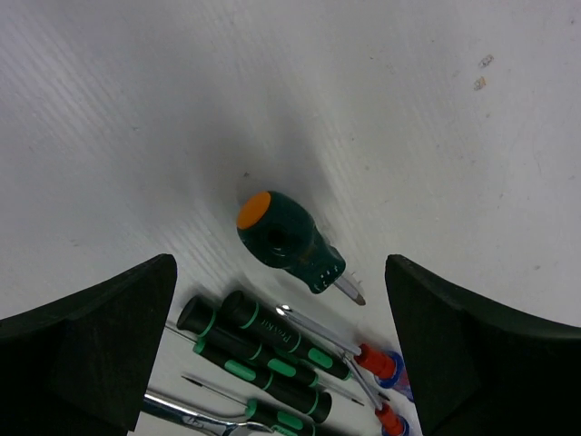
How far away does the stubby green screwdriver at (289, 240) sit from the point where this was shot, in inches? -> Approx. 6.4 in.
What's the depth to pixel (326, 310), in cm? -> Approx. 21.7 cm.
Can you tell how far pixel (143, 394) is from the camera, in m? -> Approx. 0.121 m.
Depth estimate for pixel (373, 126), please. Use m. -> Approx. 0.184 m.
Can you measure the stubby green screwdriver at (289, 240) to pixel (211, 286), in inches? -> Approx. 2.4 in.
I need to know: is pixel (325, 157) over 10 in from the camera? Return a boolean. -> False
